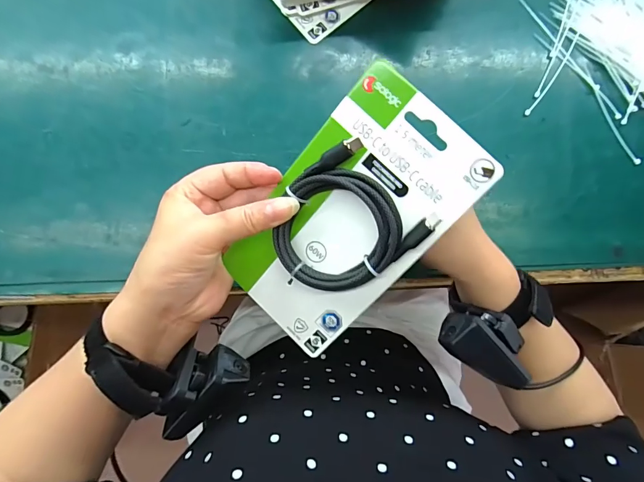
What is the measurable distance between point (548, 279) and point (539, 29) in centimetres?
24.7

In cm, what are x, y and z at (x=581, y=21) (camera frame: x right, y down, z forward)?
(25.6, -21.7, 35.1)

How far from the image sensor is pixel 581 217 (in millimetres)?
342

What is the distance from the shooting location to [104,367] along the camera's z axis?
23.7 cm

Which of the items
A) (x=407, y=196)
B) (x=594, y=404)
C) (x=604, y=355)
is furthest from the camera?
(x=604, y=355)

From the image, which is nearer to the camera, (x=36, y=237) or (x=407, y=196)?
(x=407, y=196)

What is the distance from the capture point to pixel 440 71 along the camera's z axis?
13.82 inches

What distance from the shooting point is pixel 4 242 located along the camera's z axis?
13.18 inches

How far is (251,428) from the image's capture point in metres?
0.26

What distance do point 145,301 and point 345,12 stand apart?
31.1cm

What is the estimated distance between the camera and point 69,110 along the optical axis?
1.133 ft

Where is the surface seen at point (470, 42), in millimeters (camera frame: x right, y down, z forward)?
(145, -193, 353)

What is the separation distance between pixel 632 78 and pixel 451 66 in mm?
177

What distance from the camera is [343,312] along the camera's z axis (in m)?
0.26

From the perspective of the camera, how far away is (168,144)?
34.6cm

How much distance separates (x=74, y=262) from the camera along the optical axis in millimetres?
335

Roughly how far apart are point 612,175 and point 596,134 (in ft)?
0.14

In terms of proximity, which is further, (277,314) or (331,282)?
(277,314)

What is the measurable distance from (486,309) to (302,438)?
0.525 ft

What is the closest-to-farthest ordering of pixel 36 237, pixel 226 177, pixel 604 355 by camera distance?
pixel 226 177 < pixel 36 237 < pixel 604 355

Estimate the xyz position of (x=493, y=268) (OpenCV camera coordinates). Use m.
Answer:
(0.124, 0.020, 0.264)

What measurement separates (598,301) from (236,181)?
38.36 inches
